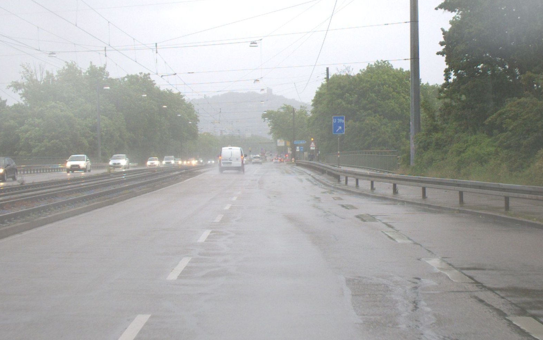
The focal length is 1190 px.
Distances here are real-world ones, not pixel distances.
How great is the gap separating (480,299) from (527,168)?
27394 mm

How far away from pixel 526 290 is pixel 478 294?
34.1 inches

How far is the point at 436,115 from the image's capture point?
182 ft

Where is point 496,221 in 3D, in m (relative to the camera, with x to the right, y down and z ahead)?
(5.07, 1.16, 26.77)

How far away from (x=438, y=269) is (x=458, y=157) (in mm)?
36672

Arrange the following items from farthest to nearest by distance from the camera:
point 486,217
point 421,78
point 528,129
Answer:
1. point 421,78
2. point 528,129
3. point 486,217

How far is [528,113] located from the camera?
40.1 m

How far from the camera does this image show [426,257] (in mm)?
17707

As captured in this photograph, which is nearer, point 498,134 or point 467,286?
point 467,286

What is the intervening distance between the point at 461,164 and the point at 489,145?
2.50 m

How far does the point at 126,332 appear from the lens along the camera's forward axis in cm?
1024

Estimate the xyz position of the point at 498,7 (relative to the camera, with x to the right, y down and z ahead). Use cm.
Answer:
(904, -644, 4729)

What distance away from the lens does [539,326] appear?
422 inches

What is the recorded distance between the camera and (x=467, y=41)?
162 ft

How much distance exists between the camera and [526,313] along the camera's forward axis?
11.7 metres

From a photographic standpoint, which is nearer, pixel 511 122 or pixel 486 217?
pixel 486 217

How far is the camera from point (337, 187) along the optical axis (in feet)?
199

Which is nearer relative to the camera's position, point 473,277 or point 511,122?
point 473,277

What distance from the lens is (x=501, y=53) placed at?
158 ft

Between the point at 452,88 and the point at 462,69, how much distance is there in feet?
8.22

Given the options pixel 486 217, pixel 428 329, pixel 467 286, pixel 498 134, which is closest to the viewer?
pixel 428 329

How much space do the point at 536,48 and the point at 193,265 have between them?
32733mm

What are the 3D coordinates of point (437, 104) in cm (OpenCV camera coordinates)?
(792, -310, 5678)
